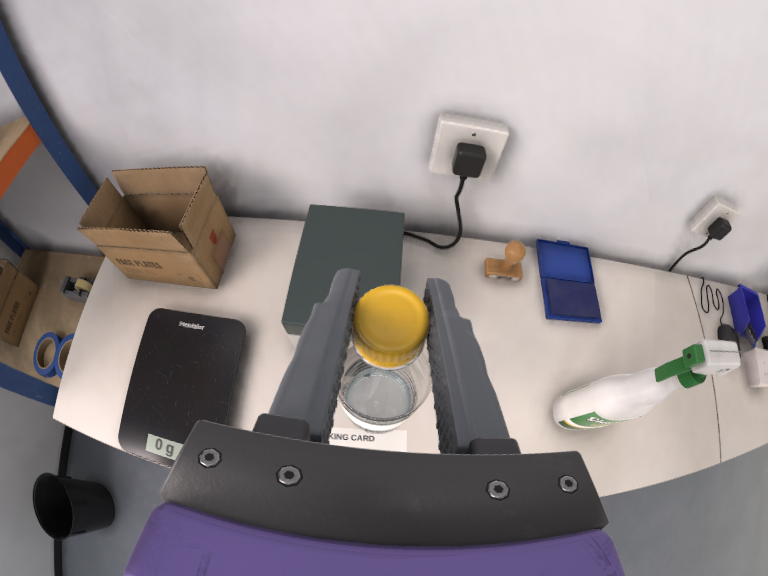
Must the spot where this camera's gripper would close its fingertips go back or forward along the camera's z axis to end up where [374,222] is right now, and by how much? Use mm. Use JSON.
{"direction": "forward", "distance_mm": 254}

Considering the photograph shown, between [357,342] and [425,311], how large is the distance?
3.0 cm

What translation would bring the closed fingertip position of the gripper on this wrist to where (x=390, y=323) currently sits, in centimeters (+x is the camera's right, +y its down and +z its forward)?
(-0.1, 1.3, -3.4)

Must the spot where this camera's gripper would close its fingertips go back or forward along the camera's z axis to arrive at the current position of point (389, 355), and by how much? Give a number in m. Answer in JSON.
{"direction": "back", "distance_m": 0.039}

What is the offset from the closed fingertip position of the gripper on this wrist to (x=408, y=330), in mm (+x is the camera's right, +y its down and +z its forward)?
(6, 16, -35)

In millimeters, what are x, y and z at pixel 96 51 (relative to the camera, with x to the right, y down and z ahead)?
(-371, -305, 257)

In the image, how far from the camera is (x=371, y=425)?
0.720ft

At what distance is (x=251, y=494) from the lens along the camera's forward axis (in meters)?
0.047

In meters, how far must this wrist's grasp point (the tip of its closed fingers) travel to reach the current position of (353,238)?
0.252

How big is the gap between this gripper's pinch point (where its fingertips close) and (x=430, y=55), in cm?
28.1

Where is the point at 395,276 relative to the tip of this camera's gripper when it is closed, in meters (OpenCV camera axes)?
(0.009, -0.014, 0.220)

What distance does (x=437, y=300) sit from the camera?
0.469ft

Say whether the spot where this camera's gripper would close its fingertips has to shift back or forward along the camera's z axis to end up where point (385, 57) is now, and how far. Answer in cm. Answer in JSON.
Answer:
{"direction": "forward", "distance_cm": 14.0}

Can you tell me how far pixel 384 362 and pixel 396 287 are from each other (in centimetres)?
3.1

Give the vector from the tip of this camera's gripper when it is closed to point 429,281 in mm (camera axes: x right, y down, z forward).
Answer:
(17, -4, -8)

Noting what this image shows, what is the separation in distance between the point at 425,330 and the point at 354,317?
28 millimetres

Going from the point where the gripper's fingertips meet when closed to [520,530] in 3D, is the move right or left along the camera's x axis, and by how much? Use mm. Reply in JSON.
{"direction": "right", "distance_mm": 19}

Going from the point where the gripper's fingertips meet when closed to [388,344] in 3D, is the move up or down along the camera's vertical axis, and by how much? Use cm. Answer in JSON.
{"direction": "down", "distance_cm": 2.1}

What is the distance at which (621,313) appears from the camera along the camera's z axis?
1.667 ft

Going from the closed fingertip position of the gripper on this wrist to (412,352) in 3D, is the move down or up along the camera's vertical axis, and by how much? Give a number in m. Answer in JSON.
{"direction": "down", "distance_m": 0.025}
